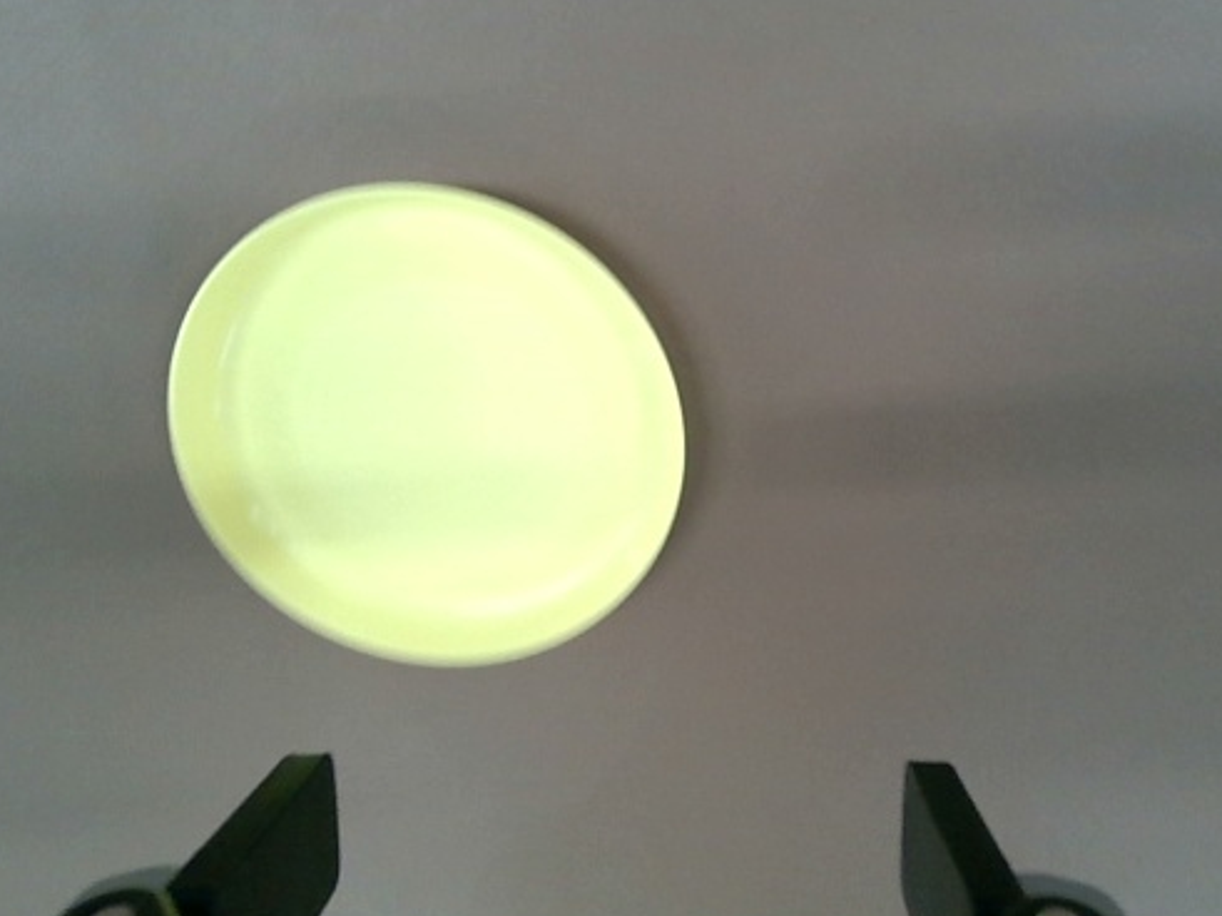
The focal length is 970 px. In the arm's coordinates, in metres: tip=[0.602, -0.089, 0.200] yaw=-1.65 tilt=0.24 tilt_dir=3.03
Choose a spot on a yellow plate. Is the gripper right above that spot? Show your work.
Yellow plate: at (424, 406)
Where the gripper would land: (661, 406)
Offset right in the image: about -0.088 m
Offset up in the image: about -0.002 m
Image right, in the arm's axes = (cos(yaw), sin(yaw)) = (cos(-1.65), sin(-1.65)) = (-0.079, -0.997)
Image up, in the arm's axes = (-sin(yaw), cos(yaw)) = (0.997, -0.079)
Move = offset right * image right + offset up * image up = -0.088 * (-0.079, -0.997) + (-0.002) * (0.997, -0.079) = (0.005, 0.088) m
Target = tip + move = (0.602, -0.089) + (0.005, 0.088) = (0.607, -0.001) m
Distance to move = sqrt(0.005^2 + 0.088^2) = 0.088 m
Lined up (within 0.02 m)? 0.088 >= 0.02, so no
